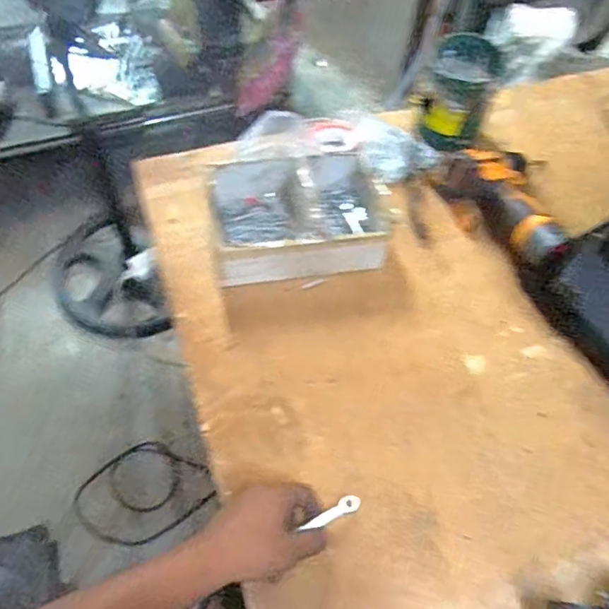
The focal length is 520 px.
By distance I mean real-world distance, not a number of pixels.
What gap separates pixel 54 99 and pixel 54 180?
0.271m

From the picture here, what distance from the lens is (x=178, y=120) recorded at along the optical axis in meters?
1.807

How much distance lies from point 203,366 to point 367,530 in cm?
25.6

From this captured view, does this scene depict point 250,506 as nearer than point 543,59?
Yes

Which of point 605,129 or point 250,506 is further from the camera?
point 605,129

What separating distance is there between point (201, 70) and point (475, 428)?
5.212 ft

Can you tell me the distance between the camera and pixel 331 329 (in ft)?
2.105

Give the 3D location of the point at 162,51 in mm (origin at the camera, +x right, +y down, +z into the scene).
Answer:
(-468, -837, 1725)

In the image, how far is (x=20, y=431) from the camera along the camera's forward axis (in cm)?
136.4

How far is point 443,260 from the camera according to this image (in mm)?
693

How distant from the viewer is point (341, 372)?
616 mm

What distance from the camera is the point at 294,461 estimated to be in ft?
1.842

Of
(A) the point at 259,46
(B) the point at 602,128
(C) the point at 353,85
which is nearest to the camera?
(B) the point at 602,128

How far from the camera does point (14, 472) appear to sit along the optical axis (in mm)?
1287

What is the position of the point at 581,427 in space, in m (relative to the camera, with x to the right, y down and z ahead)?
(0.326, 0.144, 0.614)

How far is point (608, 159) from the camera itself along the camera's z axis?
0.849 meters

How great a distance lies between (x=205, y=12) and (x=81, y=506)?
152.2cm

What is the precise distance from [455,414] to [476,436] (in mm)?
33

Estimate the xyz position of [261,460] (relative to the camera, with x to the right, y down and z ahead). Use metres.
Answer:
(-0.046, 0.167, 0.557)

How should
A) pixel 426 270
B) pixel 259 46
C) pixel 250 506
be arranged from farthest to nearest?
pixel 259 46 > pixel 426 270 > pixel 250 506

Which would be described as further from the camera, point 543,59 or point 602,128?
point 543,59

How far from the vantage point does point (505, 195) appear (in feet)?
2.252

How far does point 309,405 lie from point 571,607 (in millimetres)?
306
